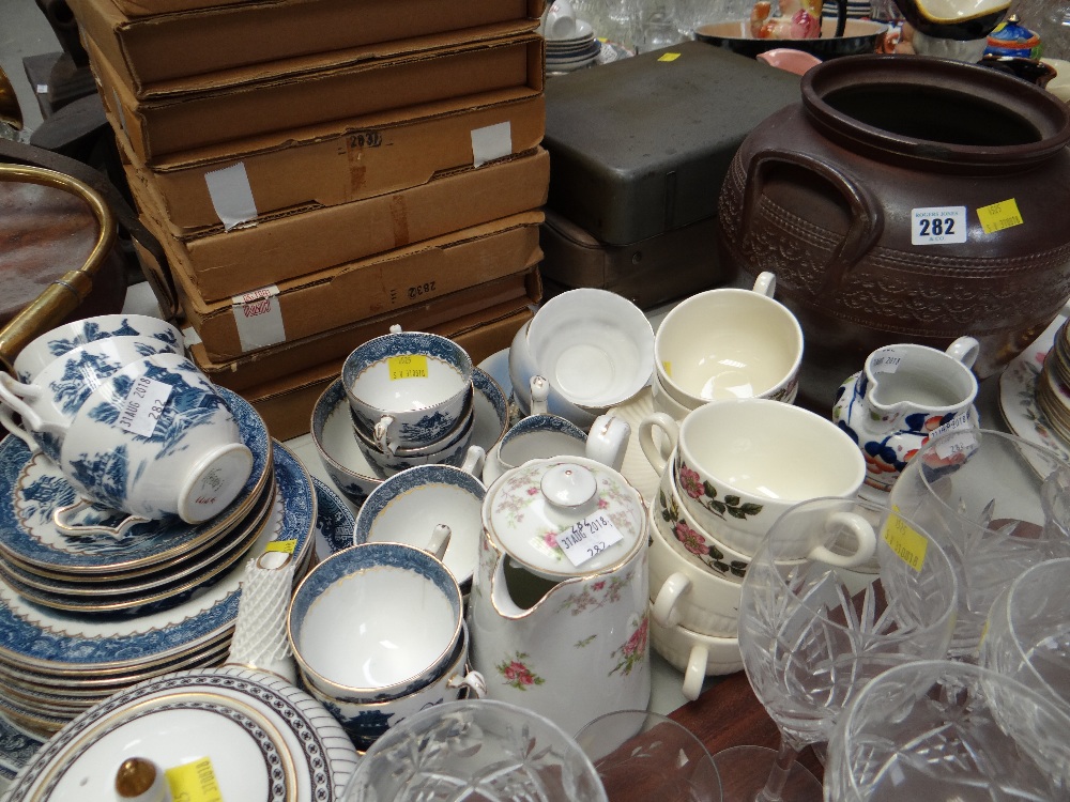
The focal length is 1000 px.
Query: Which one's nearer, the flat cardboard box near (317, 94) or the blue and white teacup near (155, 445)?
Result: That would be the blue and white teacup.
Query: Depth-wise, which is further back, the spot at (127, 464) or the cream teacup near (752, 464)?
Result: The cream teacup near (752, 464).
Query: Say which is nearer to the lens: the spot at (66, 251) or the spot at (693, 644).
Result: The spot at (693, 644) is closer to the camera.
Query: Give me the range from the camera to the spot at (156, 83). Answer in cm.
Result: I'd estimate 58.4 cm.
Query: What is the distance between the flat cardboard box near (317, 94) and the cream teacup near (752, 464), measured point to point? Answer in cm.
Result: It comes to 36.1 cm.
Query: Give the 3D distance separating the spot at (66, 251) and the blue and white teacup near (155, 445). Answer in cm.
Result: It's about 24.6 cm.
